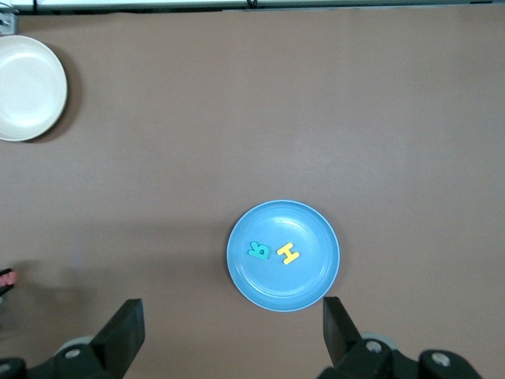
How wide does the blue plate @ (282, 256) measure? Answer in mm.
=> About 196 millimeters
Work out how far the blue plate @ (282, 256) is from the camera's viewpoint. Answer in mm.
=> About 552 millimeters
